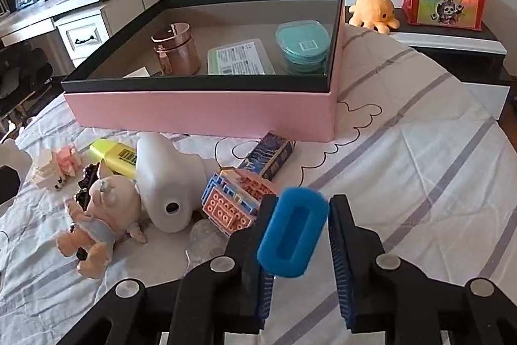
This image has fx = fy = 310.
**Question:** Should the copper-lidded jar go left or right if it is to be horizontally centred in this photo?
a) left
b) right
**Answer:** b

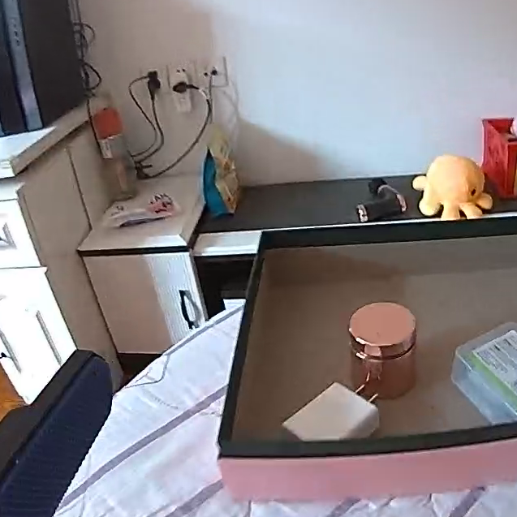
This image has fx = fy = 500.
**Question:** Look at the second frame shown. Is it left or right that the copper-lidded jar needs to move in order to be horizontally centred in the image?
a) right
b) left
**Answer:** b

